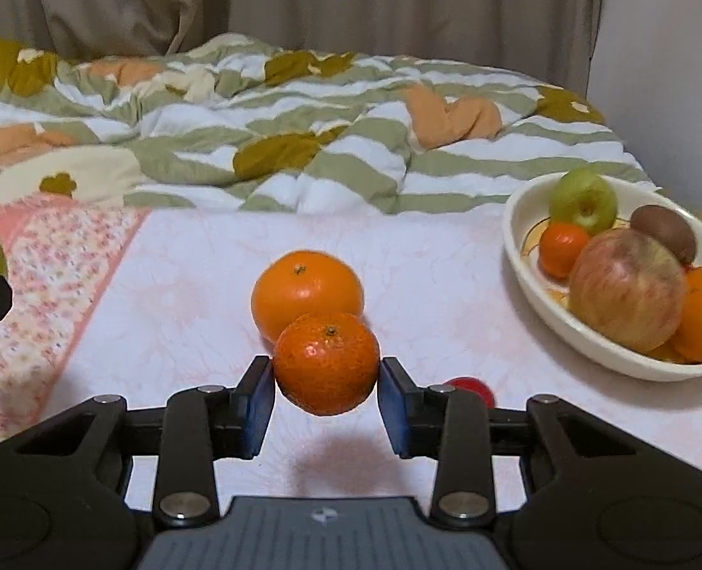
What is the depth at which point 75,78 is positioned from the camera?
2.810ft

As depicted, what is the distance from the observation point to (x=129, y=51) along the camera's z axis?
3.837 ft

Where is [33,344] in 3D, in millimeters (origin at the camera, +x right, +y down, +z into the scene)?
(-193, 40, 243)

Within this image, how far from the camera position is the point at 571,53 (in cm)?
118.9

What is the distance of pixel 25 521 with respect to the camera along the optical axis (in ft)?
0.151

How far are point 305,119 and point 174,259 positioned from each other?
24.53 inches

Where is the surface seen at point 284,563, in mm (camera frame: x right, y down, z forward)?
(-7, 33, 49)

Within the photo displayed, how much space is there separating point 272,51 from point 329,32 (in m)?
0.243

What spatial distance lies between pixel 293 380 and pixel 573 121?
1.018 m

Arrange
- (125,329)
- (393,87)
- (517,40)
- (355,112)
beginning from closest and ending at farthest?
(125,329) → (355,112) → (393,87) → (517,40)

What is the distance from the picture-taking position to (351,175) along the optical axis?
0.651 metres

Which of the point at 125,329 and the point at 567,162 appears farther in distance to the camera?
the point at 567,162

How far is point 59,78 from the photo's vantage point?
83.7cm

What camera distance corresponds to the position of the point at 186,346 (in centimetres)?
25.4

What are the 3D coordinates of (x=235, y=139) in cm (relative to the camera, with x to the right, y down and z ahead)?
(-20.0, -25.3, 78.5)

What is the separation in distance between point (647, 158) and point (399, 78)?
640 millimetres

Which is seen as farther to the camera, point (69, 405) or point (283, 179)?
point (283, 179)

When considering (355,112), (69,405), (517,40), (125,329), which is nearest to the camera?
(69,405)

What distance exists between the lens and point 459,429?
0.275ft

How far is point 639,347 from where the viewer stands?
0.702ft

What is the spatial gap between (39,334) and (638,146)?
4.076 ft

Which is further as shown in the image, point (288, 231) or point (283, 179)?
point (283, 179)

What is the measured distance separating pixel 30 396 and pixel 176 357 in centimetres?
9.1
